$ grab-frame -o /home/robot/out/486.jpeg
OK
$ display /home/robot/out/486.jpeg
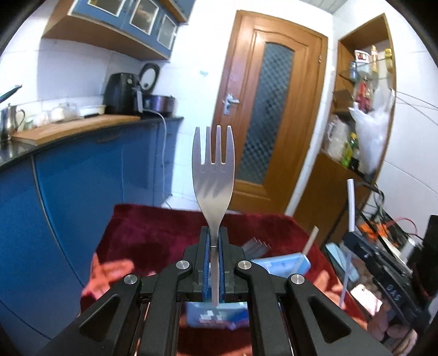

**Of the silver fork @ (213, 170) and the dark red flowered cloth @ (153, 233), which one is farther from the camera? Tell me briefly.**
The dark red flowered cloth, by depth.

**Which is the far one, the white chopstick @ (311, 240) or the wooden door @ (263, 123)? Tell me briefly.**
The wooden door.

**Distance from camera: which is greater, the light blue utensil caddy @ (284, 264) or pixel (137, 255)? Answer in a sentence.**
My answer is pixel (137, 255).

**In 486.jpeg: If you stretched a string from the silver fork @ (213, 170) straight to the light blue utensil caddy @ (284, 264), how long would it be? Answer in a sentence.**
It's about 214 millimeters.

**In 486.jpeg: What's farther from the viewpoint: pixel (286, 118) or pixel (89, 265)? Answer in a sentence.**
Pixel (286, 118) is further away.

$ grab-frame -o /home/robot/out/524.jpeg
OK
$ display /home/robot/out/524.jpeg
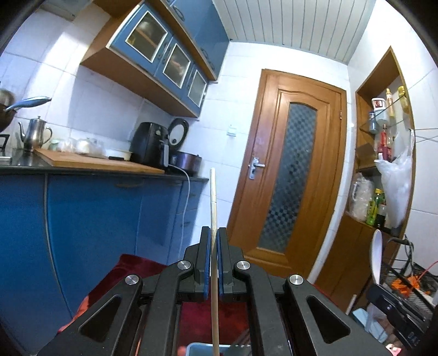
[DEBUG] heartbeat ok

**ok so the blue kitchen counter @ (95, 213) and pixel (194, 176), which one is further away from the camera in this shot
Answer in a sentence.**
Pixel (194, 176) is farther.

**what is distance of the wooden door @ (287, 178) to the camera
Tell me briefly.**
Somewhere near 1280 millimeters.

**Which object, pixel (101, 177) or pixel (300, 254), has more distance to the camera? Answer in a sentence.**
The farther one is pixel (300, 254).

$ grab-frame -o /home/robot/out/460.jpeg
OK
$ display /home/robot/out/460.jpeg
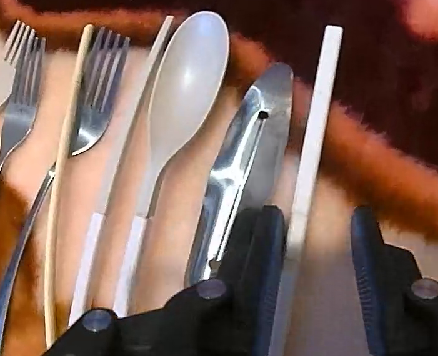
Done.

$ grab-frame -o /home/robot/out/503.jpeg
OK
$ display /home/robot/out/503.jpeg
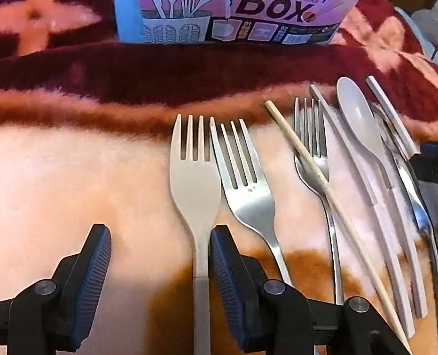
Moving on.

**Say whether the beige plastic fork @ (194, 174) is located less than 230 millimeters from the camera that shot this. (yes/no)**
yes

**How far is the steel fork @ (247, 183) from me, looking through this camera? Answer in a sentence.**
That's 146 millimeters.

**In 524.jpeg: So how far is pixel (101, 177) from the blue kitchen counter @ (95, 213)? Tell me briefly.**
Best guess: 138 millimeters.

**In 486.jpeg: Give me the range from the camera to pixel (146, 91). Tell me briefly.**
About 1192 millimeters from the camera.

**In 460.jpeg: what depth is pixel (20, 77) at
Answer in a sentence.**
It's 181 millimeters away.

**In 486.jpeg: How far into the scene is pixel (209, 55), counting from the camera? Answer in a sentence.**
The depth is 1112 millimeters.

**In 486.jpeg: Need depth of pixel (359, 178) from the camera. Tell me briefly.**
Approximately 669 millimeters.

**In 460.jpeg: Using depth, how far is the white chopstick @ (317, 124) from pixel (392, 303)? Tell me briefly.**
Best guess: 71 millimeters.

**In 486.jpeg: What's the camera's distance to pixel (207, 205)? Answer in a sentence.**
It's roughly 127 millimeters from the lens.

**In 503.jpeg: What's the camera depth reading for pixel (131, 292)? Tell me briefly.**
115 millimeters.

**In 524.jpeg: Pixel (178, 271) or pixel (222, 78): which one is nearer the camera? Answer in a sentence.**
Pretty sure it's pixel (178, 271).

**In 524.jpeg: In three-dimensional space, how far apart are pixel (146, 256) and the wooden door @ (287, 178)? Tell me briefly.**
Just about 1166 millimeters.

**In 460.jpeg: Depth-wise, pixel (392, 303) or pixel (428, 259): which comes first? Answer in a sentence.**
Pixel (392, 303) sits closer.

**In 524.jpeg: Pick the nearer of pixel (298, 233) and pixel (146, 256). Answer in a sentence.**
That's pixel (146, 256).

